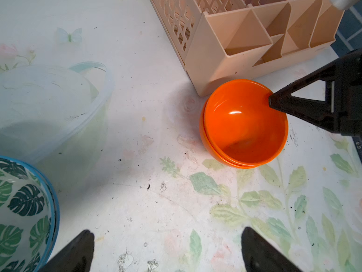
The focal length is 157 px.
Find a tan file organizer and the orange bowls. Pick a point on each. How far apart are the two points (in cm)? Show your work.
Tan file organizer: pixel (238, 39), depth ≈ 24.2 cm
Orange bowls: pixel (243, 127), depth ≈ 25.0 cm
Difference across the image ≈ 12.7 cm
Depth difference = 25.0 - 24.2 = 0.8 cm
Total distance = √(difference across the image² + depth difference²) = √(12.7² + 0.8²) = 12.7 cm
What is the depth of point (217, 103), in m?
0.23
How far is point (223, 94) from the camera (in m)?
0.23
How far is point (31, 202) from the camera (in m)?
0.18
